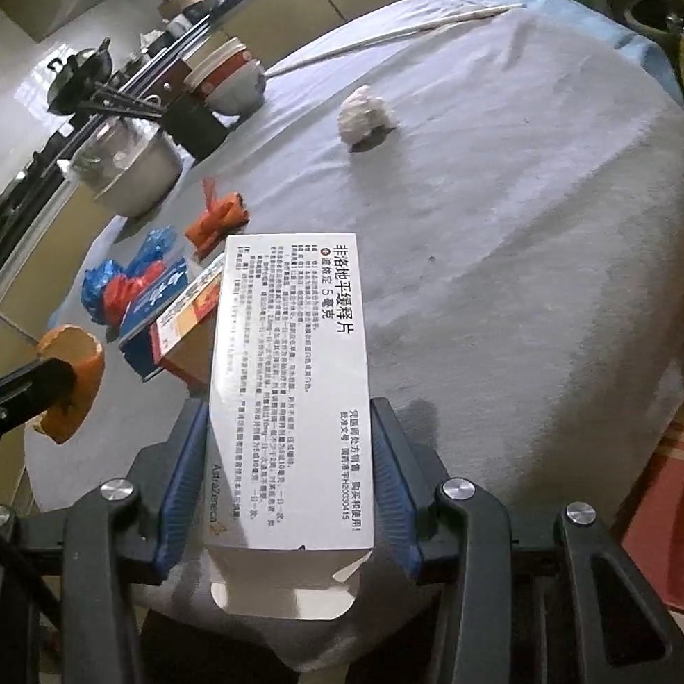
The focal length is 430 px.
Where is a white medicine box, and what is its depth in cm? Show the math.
Position in the image: (292, 383)
Endpoints: (210, 426), (369, 426)
Apparent size = 369 - 210 = 159 px
Actual size ≈ 4.4 cm
Depth = focal length × actual size / apparent size = 430 × 4.4 / 159 = 11.9 cm
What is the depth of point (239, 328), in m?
0.13
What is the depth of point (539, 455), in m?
0.14
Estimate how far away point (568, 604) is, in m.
0.05
